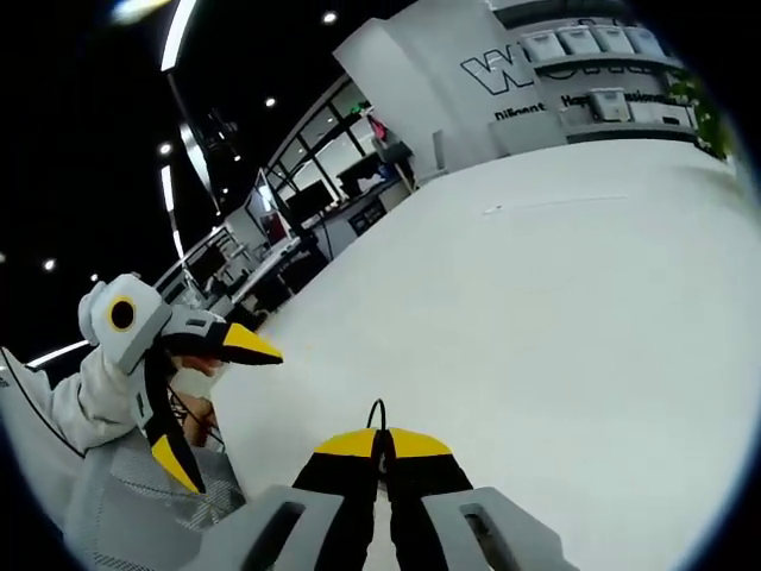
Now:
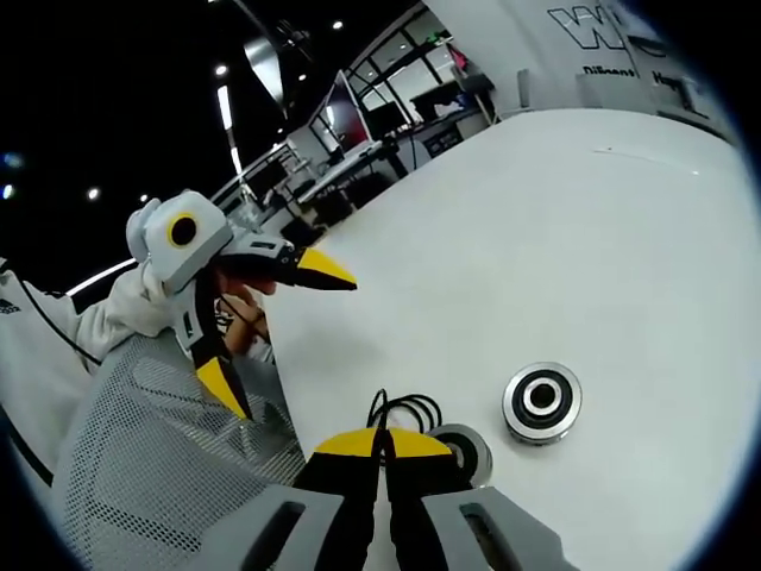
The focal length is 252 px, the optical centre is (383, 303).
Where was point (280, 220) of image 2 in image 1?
[222, 307]
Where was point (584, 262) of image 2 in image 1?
[448, 337]
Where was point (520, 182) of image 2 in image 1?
[410, 266]
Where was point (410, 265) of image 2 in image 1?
[318, 360]
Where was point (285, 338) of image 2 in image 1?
[231, 427]
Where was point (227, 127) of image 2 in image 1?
[169, 209]
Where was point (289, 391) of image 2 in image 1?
[239, 472]
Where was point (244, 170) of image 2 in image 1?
[186, 254]
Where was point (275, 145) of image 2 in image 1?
[214, 229]
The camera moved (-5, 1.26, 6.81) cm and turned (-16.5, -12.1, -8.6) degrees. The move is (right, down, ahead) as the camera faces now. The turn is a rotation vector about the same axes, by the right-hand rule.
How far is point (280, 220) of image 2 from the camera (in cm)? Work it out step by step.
In image 1: (222, 307)
Lens distortion: too large to triangulate
Depth by eye ≈ 256.5 cm
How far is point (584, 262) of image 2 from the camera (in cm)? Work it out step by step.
In image 1: (448, 337)
Lens distortion: too large to triangulate
Depth by eye ≈ 15.1 cm
